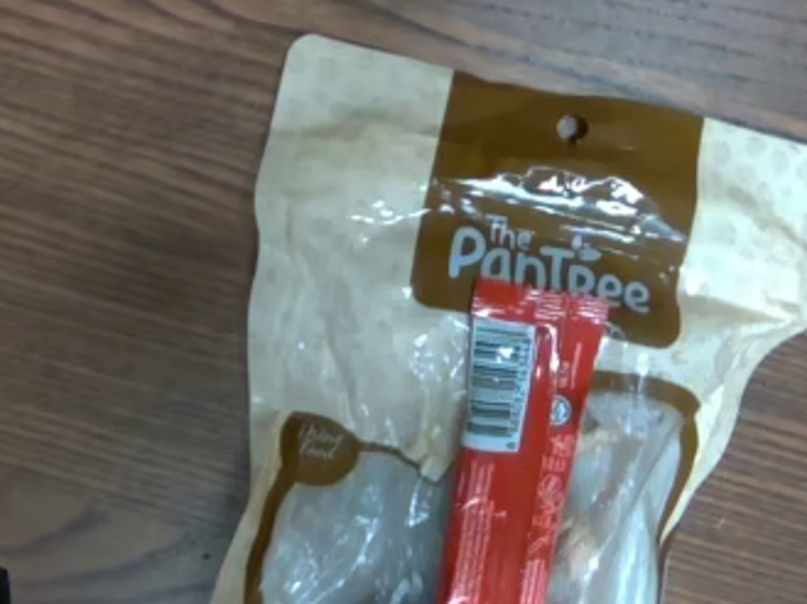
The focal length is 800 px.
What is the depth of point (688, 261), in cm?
20.7
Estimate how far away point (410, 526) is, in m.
0.219
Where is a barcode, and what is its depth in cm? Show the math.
Pixel: (501, 340)
Opposite edges: (492, 449), (505, 322)
Apparent span = √((505 - 492)² + (449 - 322)²) = 128 px
True span ≈ 3.2 cm
Depth = focal length · true span / apparent span = 800 · 3.2 / 128 = 20.0 cm
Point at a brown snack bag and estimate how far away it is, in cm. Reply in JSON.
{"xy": [447, 178], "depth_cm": 20.2}
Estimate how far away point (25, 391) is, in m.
0.234
